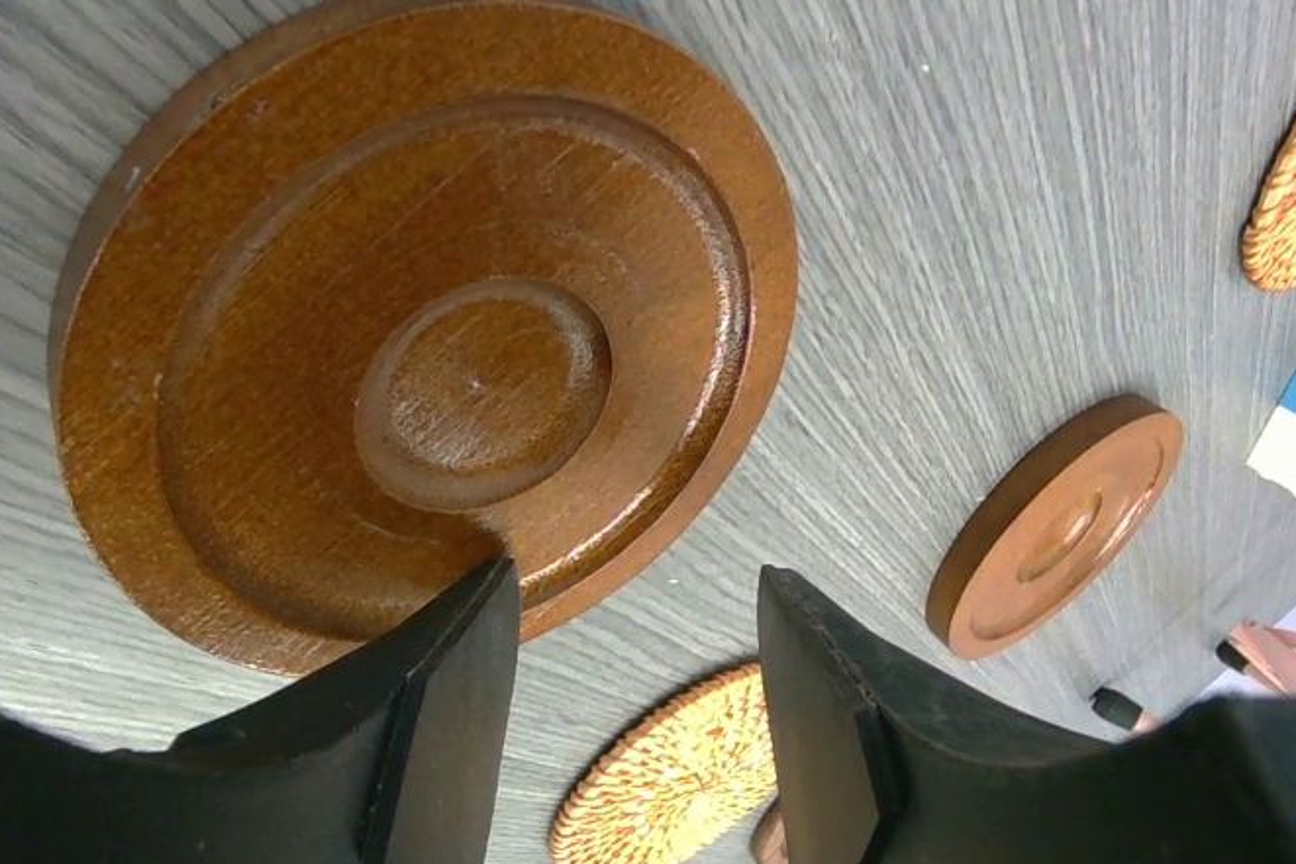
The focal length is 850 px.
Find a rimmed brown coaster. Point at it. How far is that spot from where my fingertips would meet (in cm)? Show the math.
Where the fingertips would meet: pixel (630, 576), depth ≈ 14.9 cm
Rimmed brown coaster: pixel (426, 334), depth ≈ 11.4 cm
Forward = object depth - fingertip depth = 11.4 - 14.9 = -3.5 cm
Right of the fingertips ≈ -2.7 cm
Down from the fingertips ≈ -3.7 cm
Distance = √(forward² + right² + down²) = √((-3.5)² + (-2.7)² + (-3.7)²) = 5.8 cm
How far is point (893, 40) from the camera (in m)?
0.136
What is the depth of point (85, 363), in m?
0.091
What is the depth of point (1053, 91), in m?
0.164
